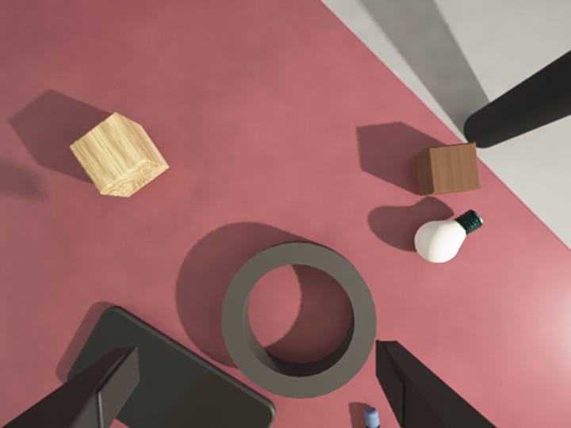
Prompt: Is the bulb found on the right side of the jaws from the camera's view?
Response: yes

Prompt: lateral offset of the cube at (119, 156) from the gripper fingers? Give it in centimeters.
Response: left by 9.7 cm

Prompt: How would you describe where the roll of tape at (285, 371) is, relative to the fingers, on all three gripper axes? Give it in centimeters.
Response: right by 1.3 cm, down by 6.3 cm and forward by 10.3 cm

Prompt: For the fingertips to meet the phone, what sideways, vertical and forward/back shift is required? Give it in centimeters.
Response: left by 6.9 cm, down by 7.9 cm and forward by 11.9 cm

